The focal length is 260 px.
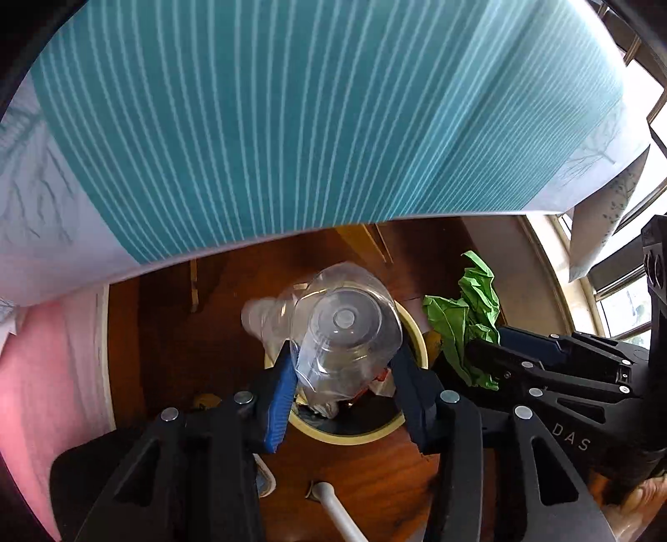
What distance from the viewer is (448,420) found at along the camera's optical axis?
0.06 metres

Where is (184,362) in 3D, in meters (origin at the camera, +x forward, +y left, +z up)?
(0.501, 0.376, -0.179)

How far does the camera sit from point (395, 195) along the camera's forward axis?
122mm

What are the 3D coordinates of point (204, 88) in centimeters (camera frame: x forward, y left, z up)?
(4.6, 3.8, 5.3)

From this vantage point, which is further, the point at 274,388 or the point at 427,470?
the point at 427,470

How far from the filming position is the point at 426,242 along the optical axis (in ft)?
2.52

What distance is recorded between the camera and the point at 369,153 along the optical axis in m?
0.09

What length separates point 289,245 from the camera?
2.157ft

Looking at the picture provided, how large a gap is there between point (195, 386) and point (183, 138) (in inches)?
23.25

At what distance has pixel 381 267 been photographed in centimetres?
64.9

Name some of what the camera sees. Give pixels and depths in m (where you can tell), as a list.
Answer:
- round cream-rimmed bin (354, 438)
- teal striped tablecloth (292, 125): 0.069 m
- green paper (467, 317): 0.137 m
- clear plastic bottle (342, 334)

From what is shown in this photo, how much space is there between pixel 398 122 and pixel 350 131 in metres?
0.02

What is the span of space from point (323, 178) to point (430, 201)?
6.9 cm

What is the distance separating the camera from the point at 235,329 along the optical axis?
0.56 m

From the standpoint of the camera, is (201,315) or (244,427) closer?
(244,427)

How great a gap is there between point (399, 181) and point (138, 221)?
119 millimetres

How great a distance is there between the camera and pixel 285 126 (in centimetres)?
6.8

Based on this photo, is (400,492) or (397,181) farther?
(400,492)
